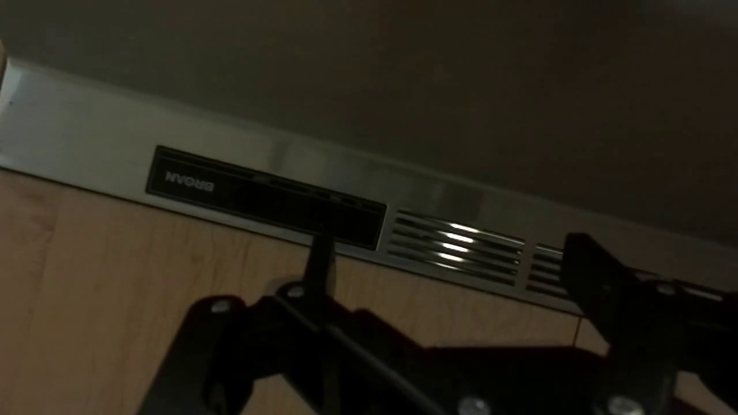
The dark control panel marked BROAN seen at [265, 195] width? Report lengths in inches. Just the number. 1.2
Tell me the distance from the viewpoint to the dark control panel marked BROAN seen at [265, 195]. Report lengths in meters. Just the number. 0.258
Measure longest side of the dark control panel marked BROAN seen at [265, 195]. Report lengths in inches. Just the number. 5.7
